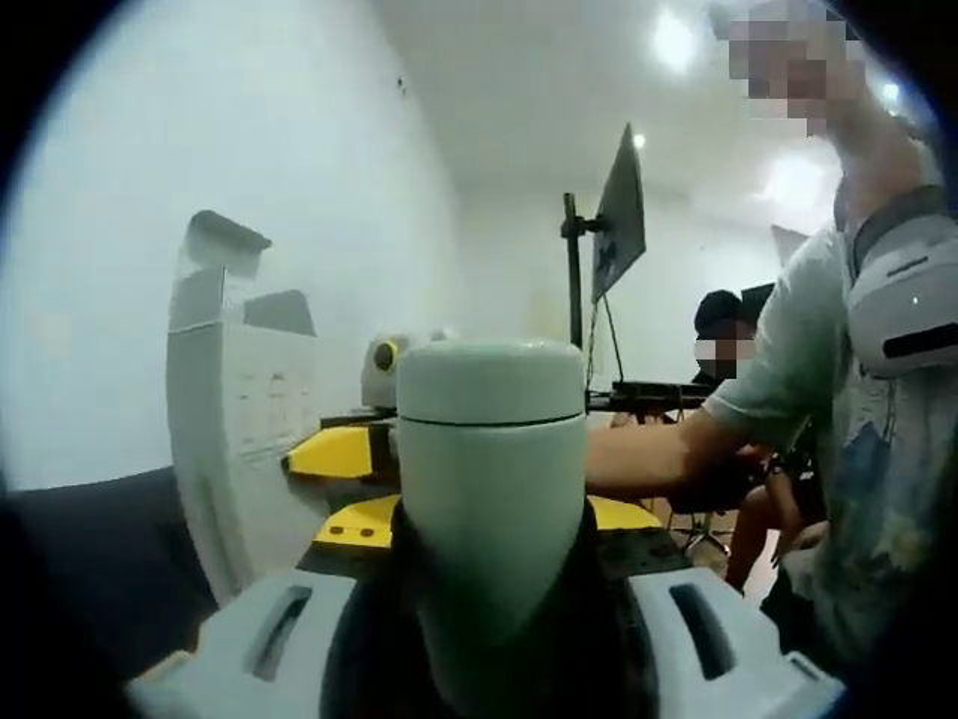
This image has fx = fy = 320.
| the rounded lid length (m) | 0.05 |
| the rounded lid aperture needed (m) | 0.02 |
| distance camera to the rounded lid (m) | 0.07 |
